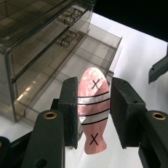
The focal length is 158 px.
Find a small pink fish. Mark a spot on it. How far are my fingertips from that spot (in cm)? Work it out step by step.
Where the fingertips would meet: pixel (94, 91), depth ~ 11.4 cm
Small pink fish: pixel (92, 111), depth ~ 9.9 cm
Forward = object depth - fingertip depth = 9.9 - 11.4 = -1.5 cm
Right of the fingertips ~ -0.2 cm
Down from the fingertips ~ 1.1 cm
Total distance = sqrt(forward**2 + right**2 + down**2) = sqrt((-1.5)**2 + (-0.2)**2 + 1.1**2) = 1.9 cm
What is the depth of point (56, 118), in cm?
6.7
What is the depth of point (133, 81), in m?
0.275
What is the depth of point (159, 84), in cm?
28.6
